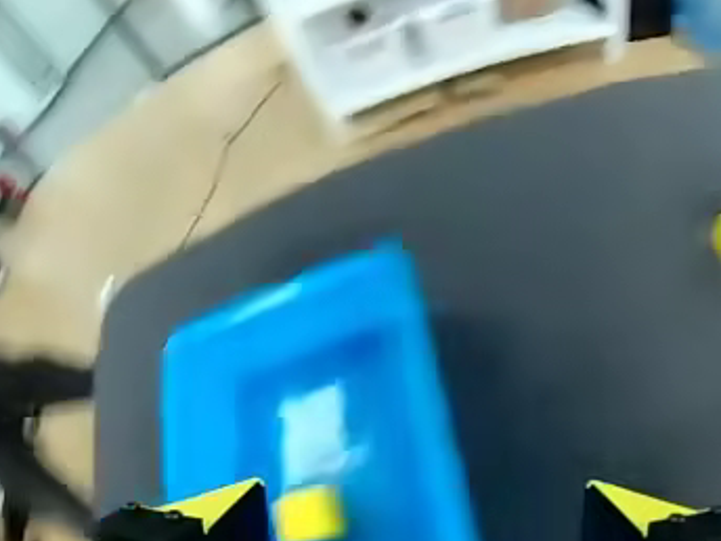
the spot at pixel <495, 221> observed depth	0.318 meters
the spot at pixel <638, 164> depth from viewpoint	0.301 meters
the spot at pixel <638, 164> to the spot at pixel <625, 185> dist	0.029 meters
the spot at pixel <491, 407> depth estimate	0.250 meters
